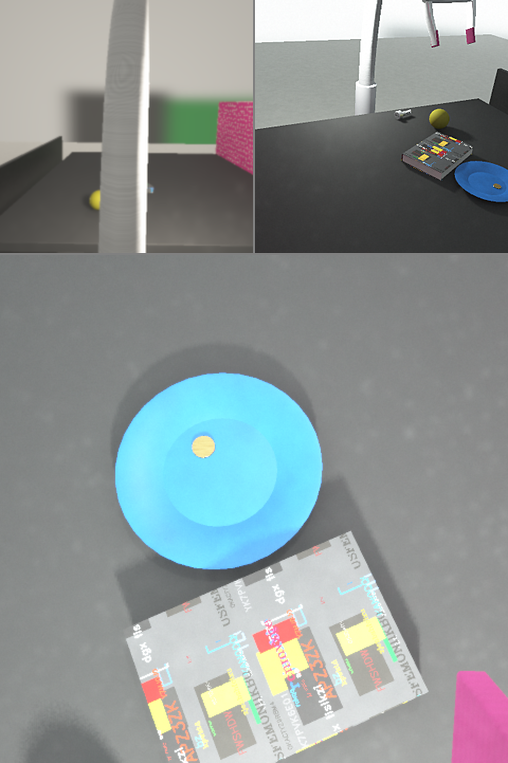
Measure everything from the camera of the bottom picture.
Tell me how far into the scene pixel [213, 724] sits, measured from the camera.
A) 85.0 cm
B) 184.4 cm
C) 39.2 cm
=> C
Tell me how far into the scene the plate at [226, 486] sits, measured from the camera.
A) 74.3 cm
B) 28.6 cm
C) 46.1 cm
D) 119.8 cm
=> C
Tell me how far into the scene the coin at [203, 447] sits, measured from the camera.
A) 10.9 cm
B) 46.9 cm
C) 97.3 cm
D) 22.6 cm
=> B
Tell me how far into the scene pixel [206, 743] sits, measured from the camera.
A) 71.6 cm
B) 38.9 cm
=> B
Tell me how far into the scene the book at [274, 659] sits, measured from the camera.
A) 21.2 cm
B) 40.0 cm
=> B
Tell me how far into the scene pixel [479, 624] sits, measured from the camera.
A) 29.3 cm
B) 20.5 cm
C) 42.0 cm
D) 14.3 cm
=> C
